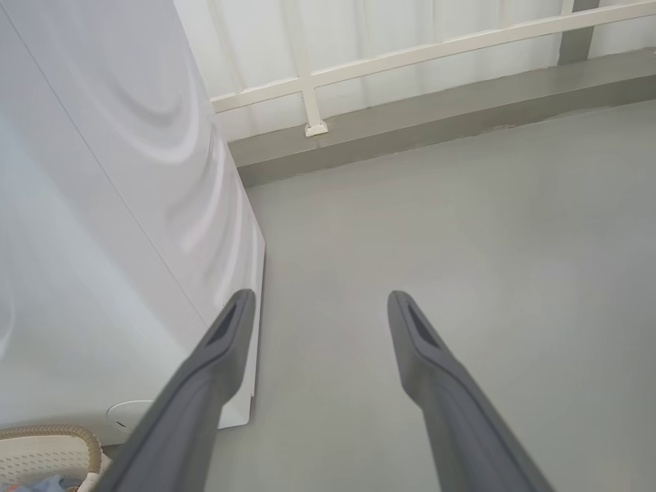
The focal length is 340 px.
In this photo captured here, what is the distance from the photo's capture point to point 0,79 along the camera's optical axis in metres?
0.188

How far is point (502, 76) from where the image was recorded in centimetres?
122.5

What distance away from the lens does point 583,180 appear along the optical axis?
77.9cm

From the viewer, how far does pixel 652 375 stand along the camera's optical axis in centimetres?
42.8

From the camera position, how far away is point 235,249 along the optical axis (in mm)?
566

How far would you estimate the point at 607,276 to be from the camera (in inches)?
22.18

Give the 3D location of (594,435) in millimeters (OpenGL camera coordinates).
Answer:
(319, -226, -387)

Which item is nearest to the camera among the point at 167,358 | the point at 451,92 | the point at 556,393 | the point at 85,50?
the point at 85,50

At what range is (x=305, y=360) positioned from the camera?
54.4 cm

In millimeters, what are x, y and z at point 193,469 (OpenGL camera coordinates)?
(-25, -41, -57)

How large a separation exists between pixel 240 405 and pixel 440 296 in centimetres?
38.0

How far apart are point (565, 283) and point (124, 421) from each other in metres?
0.704

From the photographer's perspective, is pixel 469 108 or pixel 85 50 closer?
pixel 85 50

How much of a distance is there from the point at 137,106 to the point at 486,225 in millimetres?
661

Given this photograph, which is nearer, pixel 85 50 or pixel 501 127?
pixel 85 50

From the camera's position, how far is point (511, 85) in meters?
1.131

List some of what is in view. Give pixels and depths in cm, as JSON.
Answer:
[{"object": "white railing", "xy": [420, 52], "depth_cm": 105.1}]

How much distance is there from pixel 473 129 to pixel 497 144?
98 mm
